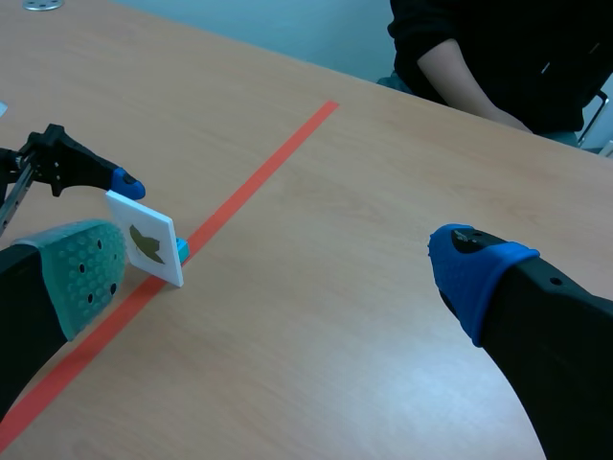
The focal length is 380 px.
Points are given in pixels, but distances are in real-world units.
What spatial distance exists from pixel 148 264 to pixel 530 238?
16.20 inches

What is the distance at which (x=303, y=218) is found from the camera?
0.42m

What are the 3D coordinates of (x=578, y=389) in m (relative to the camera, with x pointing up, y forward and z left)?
(-0.030, 0.070, -0.050)

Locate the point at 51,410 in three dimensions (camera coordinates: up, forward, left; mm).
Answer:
(-139, 282, 199)

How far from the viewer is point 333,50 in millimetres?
1061

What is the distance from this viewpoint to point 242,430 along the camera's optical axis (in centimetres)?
28.2

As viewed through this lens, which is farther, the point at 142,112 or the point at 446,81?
the point at 446,81

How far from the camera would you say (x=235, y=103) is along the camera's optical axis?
22.42 inches

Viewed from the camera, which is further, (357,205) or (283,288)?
(357,205)

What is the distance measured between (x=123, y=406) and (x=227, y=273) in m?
0.14

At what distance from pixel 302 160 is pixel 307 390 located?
28.9 centimetres

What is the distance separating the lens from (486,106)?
29.08 inches

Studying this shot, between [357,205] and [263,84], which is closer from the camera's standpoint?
[357,205]

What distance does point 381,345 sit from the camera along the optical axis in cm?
33.3

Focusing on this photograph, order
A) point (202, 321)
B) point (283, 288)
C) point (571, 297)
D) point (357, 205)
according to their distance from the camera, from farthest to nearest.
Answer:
point (357, 205)
point (283, 288)
point (202, 321)
point (571, 297)

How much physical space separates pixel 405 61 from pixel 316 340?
65.4 cm

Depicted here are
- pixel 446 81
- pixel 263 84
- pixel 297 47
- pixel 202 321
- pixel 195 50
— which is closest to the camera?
pixel 202 321

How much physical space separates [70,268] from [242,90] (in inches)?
21.93

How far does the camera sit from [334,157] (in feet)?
1.64

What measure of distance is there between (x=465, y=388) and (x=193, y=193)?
1.134 feet

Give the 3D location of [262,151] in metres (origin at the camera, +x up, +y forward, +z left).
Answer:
(0.101, 0.498, 0.065)

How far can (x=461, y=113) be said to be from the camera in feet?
1.93

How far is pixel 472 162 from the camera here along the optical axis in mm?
511
